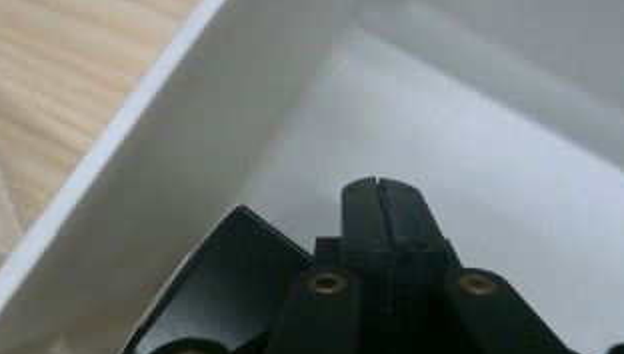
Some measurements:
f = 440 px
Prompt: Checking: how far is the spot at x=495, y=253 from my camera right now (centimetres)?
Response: 16.0 cm

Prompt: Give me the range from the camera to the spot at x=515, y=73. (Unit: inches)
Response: 6.9 in

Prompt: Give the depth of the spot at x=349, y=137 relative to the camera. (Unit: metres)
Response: 0.171 m

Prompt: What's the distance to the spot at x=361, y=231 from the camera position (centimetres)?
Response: 8.5 cm

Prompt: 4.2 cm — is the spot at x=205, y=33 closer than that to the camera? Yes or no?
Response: no

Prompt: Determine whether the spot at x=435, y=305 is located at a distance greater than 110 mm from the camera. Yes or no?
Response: no

